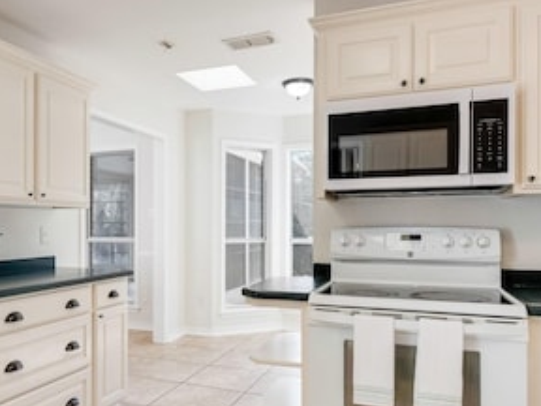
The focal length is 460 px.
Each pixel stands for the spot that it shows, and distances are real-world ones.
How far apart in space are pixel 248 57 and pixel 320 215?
61.8 inches

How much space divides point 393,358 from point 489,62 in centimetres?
136

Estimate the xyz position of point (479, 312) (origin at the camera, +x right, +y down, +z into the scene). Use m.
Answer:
(0.75, 0.41, 1.77)

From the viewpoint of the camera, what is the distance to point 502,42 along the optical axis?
7.16 ft

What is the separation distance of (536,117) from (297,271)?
3827mm

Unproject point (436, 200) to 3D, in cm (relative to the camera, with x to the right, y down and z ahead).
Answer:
(84, -1, 252)

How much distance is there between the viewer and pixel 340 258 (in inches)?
94.8

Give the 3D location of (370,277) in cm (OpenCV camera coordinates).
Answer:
(48, 37, 235)

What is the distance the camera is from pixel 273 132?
5497 millimetres

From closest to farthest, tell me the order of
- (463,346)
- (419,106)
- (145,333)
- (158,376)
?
(463,346)
(419,106)
(158,376)
(145,333)

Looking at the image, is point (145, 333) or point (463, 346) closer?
point (463, 346)

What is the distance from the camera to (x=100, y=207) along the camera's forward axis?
5.18 metres

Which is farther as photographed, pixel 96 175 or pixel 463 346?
pixel 96 175

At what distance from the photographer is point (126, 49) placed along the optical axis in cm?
335

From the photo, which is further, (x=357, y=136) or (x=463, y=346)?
(x=357, y=136)

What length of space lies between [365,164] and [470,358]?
930mm

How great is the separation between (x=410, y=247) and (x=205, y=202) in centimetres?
313

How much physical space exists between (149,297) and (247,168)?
1882mm

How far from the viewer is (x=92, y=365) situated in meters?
2.64

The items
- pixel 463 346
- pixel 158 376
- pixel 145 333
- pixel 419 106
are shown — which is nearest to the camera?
pixel 463 346

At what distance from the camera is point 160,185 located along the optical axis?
4786 mm

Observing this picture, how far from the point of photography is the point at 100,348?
2.70 metres

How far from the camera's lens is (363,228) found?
8.01ft
